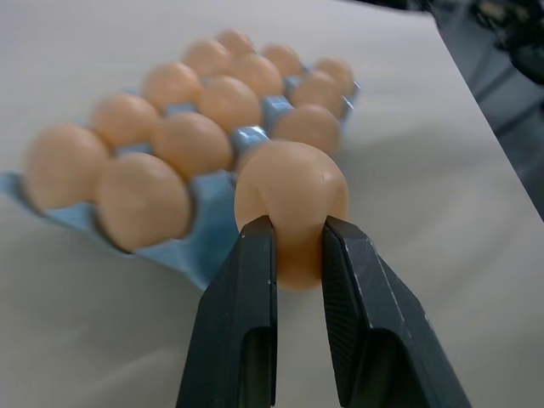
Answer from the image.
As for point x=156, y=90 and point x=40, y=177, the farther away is point x=156, y=90.
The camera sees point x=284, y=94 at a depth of 233 millimeters.
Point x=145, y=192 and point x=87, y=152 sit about 40 millimeters from each other.
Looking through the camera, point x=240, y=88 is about 186 millimeters away.
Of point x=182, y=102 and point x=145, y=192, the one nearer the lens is point x=145, y=192.
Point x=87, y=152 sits 147 millimeters from the camera.
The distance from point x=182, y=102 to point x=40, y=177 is 83 millimeters.
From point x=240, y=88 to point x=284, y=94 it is 55 millimeters.
